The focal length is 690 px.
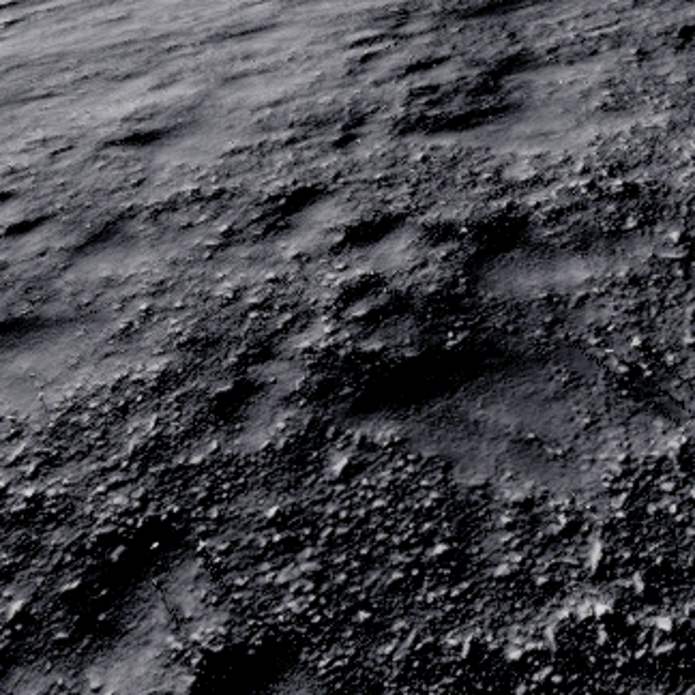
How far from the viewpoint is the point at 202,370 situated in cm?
561

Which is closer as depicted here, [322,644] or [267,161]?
[322,644]

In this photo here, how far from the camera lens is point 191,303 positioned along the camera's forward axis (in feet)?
20.5

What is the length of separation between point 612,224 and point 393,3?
7.86m

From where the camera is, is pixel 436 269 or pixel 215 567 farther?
pixel 436 269

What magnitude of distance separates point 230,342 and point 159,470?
135cm

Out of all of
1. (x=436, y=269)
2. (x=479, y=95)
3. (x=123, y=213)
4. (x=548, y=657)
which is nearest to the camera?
(x=548, y=657)

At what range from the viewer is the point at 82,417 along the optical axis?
17.6 ft

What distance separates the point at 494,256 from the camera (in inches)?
246

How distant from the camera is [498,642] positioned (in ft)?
13.3

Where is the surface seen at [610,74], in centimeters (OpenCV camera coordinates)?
(310, -333, 870)

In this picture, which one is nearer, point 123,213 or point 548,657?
point 548,657

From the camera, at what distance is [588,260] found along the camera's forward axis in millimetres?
6110

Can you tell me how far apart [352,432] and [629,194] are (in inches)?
142

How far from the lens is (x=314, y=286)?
6.23m

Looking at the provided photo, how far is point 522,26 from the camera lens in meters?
10.4

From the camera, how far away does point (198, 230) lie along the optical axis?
23.3 ft

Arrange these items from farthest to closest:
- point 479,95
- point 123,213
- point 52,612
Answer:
point 479,95 → point 123,213 → point 52,612

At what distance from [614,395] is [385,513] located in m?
1.84

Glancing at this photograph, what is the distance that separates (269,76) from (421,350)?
6.47 m

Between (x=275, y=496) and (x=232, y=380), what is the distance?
1145mm

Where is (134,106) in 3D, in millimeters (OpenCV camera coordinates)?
(-3308, -3736, 10023)

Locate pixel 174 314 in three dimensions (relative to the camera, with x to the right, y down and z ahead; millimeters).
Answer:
(-1613, -314, 6159)
